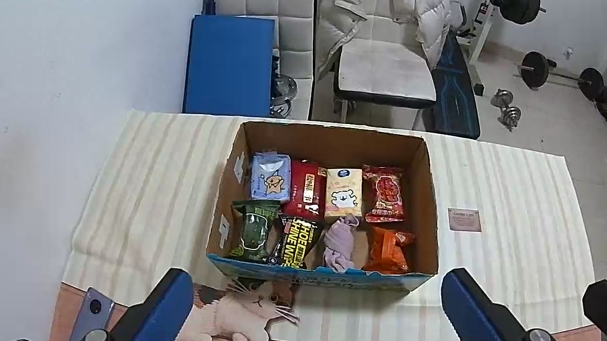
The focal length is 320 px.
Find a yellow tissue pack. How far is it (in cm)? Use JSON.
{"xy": [343, 193], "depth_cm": 55.6}
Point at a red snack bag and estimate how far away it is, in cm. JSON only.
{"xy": [384, 193], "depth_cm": 56.9}
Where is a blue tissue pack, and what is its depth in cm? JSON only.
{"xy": [270, 177], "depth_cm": 58.2}
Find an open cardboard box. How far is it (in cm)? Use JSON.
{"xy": [428, 190], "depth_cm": 51.0}
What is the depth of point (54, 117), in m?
0.44
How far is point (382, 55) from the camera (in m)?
1.35
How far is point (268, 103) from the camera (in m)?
1.05
